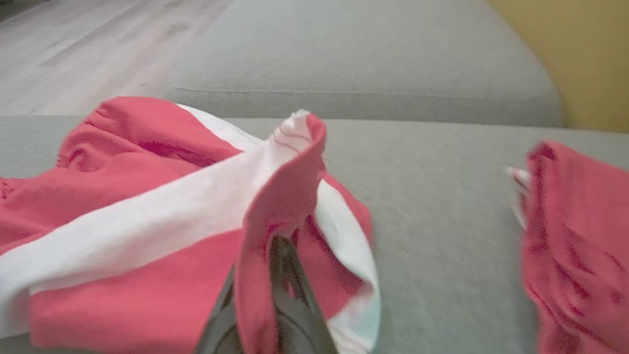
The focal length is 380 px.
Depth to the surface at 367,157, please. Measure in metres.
0.307 metres.
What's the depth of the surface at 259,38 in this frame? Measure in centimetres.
59.4 centimetres.
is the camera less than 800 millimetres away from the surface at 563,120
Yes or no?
Yes.
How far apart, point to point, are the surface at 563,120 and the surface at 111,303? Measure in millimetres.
581 millimetres.
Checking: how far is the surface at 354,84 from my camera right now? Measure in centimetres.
51.3 centimetres.
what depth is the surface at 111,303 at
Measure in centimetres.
11.8 centimetres.
